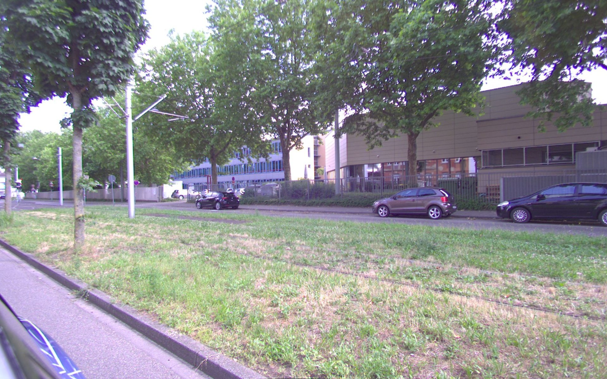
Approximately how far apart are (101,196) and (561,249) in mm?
60131

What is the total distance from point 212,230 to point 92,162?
44.0 m

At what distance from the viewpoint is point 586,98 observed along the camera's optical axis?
1173 centimetres

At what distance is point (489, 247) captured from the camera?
6.84 m

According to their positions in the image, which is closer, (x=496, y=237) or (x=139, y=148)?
(x=496, y=237)

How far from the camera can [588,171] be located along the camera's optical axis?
1412 centimetres

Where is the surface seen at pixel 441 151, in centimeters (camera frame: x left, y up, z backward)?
(-1140, 287, -2513)

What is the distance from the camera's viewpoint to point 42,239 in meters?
9.65

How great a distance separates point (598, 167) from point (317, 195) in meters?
16.2

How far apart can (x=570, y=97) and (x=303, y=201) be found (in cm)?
1671

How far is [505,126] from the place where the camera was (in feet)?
61.1

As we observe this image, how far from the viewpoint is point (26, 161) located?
74.4 meters

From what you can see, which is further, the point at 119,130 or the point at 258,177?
the point at 258,177

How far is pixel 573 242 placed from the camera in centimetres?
722

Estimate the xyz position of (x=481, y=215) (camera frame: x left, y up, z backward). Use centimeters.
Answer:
(-855, -123, -1472)

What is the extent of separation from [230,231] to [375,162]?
2091cm

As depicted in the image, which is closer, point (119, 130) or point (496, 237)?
point (496, 237)

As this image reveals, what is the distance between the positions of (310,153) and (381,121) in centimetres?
3698

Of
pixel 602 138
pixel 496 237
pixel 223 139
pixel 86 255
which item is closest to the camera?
pixel 86 255

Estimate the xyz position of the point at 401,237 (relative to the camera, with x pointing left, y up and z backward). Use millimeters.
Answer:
(-2698, -1235, -8241)

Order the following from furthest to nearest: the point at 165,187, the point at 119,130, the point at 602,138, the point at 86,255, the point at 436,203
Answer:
1. the point at 165,187
2. the point at 119,130
3. the point at 602,138
4. the point at 436,203
5. the point at 86,255

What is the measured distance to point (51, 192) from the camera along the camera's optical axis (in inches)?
2995

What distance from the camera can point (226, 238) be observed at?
910 centimetres
